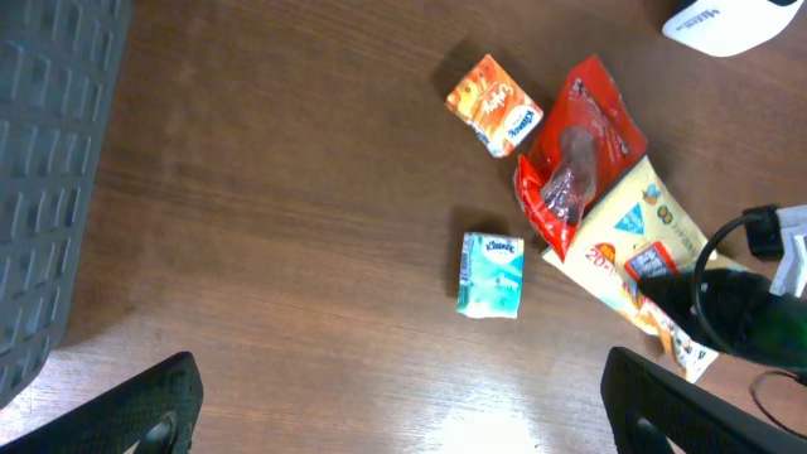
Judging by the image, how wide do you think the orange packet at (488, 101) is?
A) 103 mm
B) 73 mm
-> B
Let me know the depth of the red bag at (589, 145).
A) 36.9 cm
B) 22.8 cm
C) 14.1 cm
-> A
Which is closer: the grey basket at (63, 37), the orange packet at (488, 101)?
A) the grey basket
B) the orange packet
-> A
